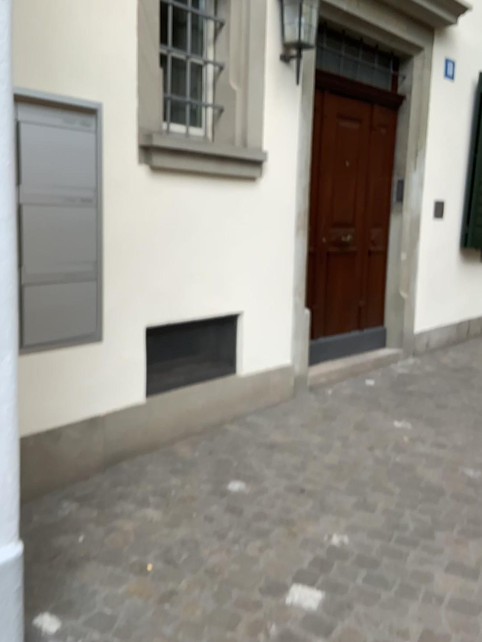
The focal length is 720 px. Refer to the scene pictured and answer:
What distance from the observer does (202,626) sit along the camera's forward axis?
220cm

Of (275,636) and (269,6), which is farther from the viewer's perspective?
(269,6)

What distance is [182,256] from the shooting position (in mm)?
3568

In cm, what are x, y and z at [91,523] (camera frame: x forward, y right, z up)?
(279, -58, -78)

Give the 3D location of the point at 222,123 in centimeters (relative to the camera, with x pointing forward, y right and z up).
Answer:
(382, -10, 107)

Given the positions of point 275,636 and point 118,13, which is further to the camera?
point 118,13

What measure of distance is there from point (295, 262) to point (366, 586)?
2254mm

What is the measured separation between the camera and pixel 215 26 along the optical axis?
3710 mm

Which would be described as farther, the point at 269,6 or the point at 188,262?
the point at 269,6

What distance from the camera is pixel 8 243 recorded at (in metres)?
1.76

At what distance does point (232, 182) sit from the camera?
3.80 meters

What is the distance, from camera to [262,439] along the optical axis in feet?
12.7

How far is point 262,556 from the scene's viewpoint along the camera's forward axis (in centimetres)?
264

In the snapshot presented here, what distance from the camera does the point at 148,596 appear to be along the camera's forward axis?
92.1 inches

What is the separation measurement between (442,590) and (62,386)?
5.46 feet

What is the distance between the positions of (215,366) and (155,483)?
0.89 meters

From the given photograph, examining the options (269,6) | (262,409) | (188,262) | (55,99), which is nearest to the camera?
(55,99)

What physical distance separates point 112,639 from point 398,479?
5.83 ft

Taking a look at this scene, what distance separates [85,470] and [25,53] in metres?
1.75

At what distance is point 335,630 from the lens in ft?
7.32

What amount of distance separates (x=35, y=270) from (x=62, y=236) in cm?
20

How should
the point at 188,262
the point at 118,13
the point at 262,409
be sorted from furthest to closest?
1. the point at 262,409
2. the point at 188,262
3. the point at 118,13

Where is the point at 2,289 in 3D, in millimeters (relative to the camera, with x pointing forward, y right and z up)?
(1743, -585, 76)
